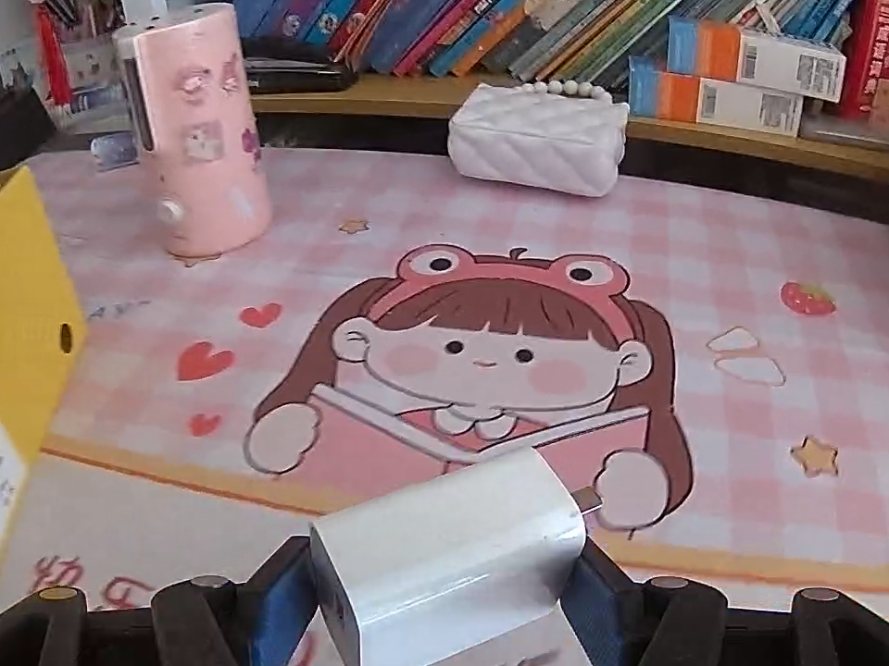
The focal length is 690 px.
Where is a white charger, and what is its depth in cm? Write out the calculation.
Position in the image: (450, 568)
Endpoints: (324, 612), (581, 512)
Size in pixels = √((581 − 324)² + (612 − 512)²) = 276 px
Actual size ≈ 5.2 cm
Distance = focal length × actual size ÷ size in pixels = 690 × 5.2 ÷ 276 = 13.0 cm
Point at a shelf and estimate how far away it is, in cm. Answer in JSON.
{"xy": [423, 92], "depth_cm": 57.1}
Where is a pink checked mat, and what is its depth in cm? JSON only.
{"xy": [691, 364], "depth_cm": 34.4}
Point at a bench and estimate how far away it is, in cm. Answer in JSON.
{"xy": [784, 253], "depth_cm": 42.5}
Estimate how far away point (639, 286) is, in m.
0.399
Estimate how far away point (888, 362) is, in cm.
33.7
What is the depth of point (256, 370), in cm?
35.7
